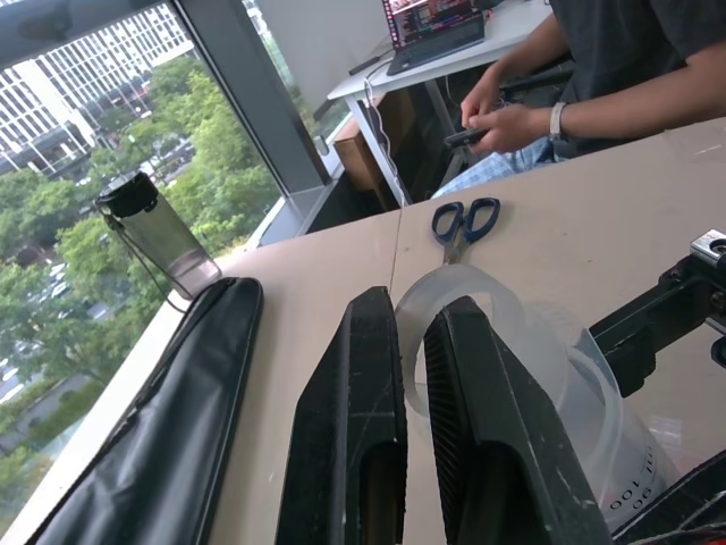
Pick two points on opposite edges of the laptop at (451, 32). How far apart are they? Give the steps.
Actual size ≈ 20.0 cm
Endpoints: (392, 37), (484, 30)
Size in the image = √((484 - 392)² + (37 - 30)²) = 92 px
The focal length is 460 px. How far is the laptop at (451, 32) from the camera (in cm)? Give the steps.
Depth = focal length · actual size / size in the image = 460 · 20.0 / 92 = 100.0 cm
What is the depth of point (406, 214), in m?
0.527
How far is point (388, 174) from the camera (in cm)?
113.3
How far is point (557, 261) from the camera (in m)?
0.382
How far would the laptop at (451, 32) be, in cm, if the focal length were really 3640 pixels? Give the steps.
Depth = focal length · actual size / size in the image = 3640 · 20.0 / 92 = 791.3 cm
